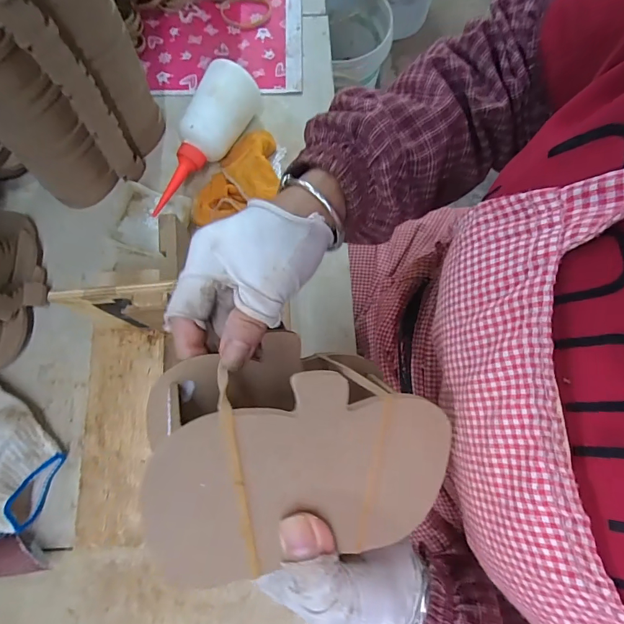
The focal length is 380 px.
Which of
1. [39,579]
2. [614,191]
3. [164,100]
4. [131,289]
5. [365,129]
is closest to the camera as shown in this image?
[614,191]

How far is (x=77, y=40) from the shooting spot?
0.302 metres

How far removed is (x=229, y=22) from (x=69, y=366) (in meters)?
0.451

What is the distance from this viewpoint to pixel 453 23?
1410 mm

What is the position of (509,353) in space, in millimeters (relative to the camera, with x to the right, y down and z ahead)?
(85, 18, 162)

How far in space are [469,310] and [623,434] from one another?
0.249 feet

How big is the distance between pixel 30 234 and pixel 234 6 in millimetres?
372

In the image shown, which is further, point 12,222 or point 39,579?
point 12,222

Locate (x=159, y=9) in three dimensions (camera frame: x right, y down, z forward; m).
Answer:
(-0.189, -0.373, 0.466)

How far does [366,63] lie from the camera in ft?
3.181

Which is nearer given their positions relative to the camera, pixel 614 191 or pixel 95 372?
pixel 614 191

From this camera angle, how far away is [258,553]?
170 mm

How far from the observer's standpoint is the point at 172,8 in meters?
0.472

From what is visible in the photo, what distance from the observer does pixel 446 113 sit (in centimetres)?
23.0

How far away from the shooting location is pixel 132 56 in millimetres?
353

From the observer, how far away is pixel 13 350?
1.233 feet

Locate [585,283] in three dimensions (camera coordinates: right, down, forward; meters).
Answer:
(0.107, -0.011, 0.148)

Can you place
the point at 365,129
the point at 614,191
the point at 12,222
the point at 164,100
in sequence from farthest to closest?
the point at 164,100
the point at 12,222
the point at 365,129
the point at 614,191

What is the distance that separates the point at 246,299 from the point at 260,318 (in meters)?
0.013

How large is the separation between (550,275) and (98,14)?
1.247 feet

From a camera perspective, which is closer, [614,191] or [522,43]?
[614,191]

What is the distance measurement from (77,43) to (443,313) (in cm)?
35.2

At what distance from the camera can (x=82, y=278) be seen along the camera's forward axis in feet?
1.316
